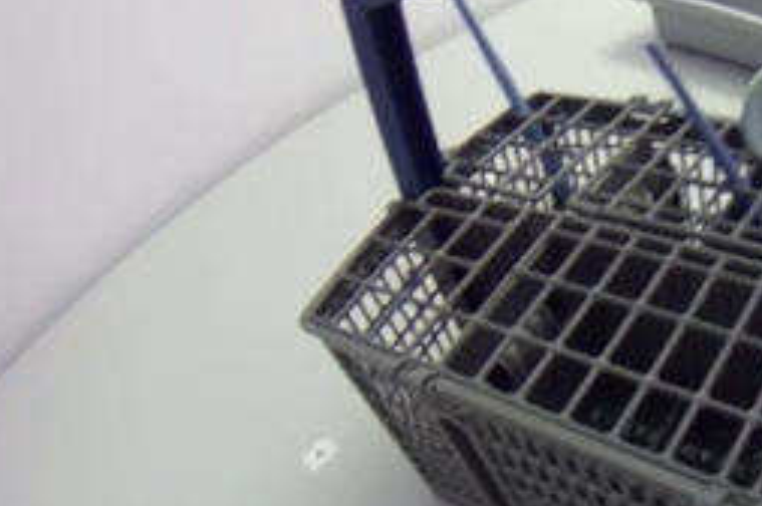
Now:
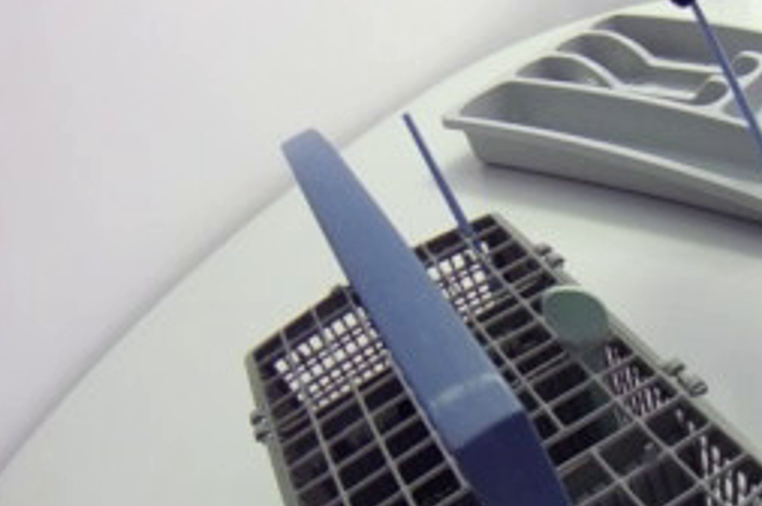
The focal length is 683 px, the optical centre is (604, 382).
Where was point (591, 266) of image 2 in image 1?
out of view
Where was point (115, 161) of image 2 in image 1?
out of view
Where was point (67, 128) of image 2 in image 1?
out of view
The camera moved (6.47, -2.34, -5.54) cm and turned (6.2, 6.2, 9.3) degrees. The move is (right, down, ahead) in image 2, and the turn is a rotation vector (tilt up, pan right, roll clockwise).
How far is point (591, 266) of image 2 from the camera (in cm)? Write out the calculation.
Same point in image 1: out of view, so can't triangulate
Depth by eye: about 48.9 cm
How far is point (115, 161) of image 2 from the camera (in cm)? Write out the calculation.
Same point in image 1: out of view, so can't triangulate
Depth by eye: about 52.8 cm
